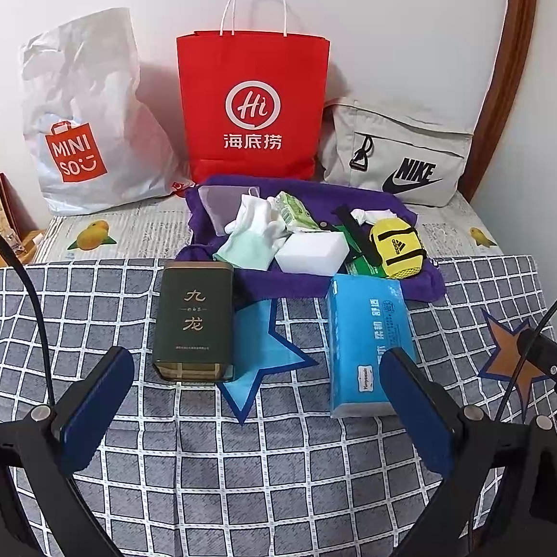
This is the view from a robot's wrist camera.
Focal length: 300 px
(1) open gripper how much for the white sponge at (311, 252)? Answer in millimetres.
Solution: 53 millimetres
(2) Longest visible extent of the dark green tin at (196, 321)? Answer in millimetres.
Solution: 127 millimetres
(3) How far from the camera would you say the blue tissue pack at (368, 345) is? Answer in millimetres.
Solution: 273 millimetres
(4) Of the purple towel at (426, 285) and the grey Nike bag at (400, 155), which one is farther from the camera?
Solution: the grey Nike bag
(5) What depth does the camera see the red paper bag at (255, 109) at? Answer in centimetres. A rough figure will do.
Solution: 42 centimetres
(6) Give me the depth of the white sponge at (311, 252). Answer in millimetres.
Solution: 349 millimetres
